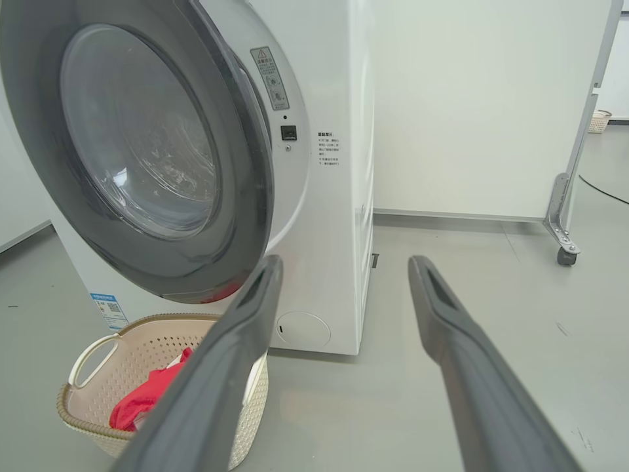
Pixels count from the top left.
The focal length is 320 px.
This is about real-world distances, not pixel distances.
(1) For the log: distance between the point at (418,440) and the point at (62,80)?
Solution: Somewhere around 776mm.
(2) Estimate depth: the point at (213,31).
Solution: Depth: 306mm.
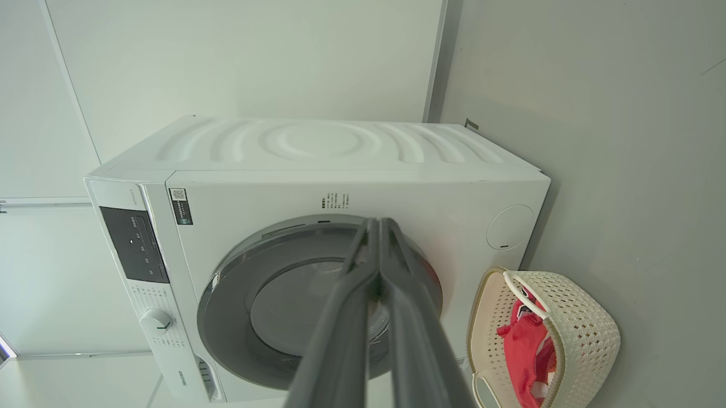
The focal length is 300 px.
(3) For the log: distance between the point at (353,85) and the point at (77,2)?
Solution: Somewhere around 703mm.
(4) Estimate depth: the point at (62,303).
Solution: Depth: 1079mm.
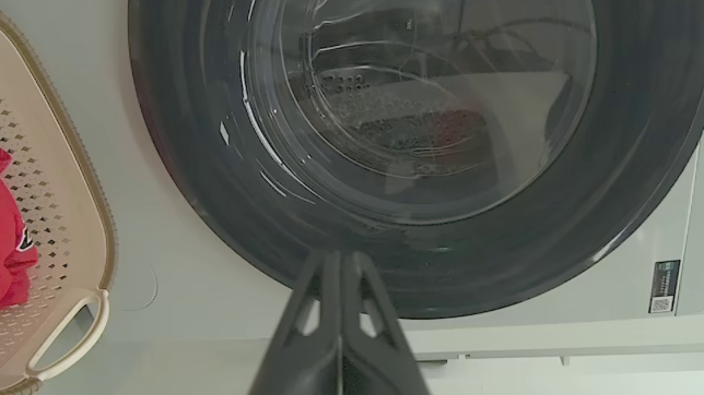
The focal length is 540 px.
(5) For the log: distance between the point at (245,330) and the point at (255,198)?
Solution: Somewhere around 199mm.
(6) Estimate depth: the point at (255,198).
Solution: Depth: 480mm.
